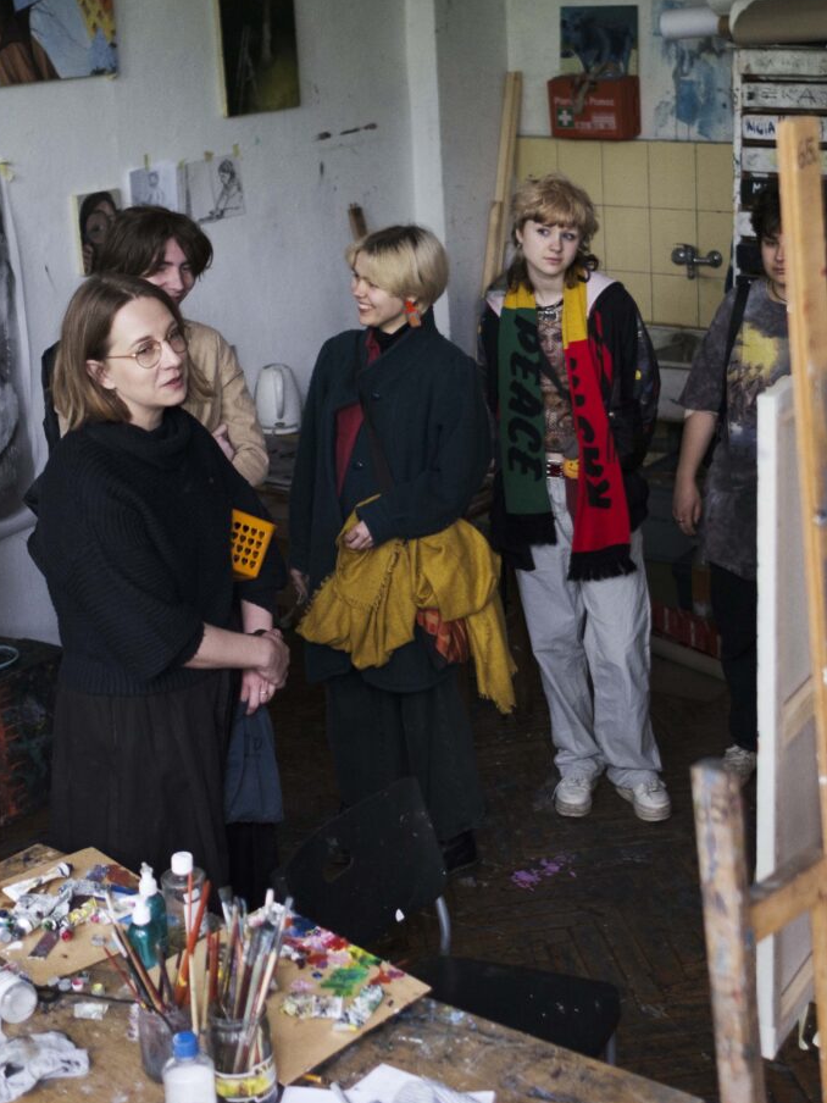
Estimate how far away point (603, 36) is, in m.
5.48
